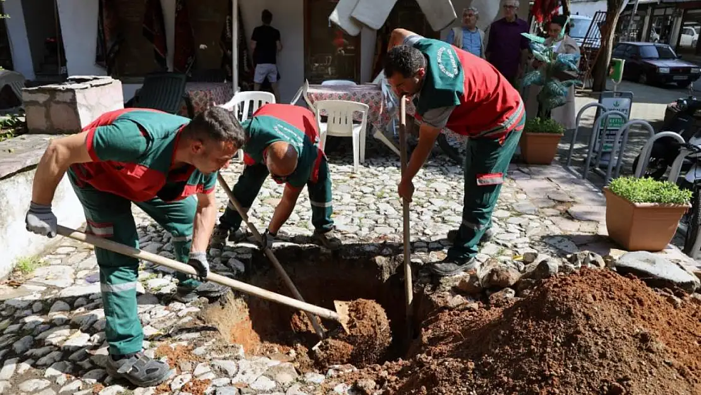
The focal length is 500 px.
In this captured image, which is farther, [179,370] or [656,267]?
[656,267]

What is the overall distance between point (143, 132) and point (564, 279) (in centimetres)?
240

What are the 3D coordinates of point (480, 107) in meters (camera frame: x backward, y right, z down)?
(-3.80, 0.98, -0.68)

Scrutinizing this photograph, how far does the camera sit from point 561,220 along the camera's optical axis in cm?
532

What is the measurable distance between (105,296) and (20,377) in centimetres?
71

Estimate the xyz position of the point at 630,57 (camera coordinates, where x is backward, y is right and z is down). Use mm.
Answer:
(-20125, 11210, -5586)

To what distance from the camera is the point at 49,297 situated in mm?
3758

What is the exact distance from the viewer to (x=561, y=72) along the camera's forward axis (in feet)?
23.9

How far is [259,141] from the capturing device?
3.75 metres

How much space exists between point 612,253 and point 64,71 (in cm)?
1359

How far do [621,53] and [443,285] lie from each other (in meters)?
20.9

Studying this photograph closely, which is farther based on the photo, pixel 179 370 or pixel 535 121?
pixel 535 121

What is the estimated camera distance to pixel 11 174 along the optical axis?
13.3 feet

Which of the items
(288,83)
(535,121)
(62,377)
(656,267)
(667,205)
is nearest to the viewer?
(62,377)

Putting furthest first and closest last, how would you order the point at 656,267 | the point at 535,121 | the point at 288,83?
the point at 288,83 > the point at 535,121 > the point at 656,267

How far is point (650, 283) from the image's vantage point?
3479mm

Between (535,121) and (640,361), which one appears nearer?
(640,361)

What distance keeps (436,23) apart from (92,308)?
583 cm

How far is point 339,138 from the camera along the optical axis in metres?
7.87

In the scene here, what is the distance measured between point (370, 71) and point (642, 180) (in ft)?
19.4

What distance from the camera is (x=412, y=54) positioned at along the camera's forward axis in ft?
10.8

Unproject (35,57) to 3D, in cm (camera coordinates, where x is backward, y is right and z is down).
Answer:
(-1338, -838, -373)

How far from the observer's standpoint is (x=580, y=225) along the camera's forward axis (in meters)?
5.19
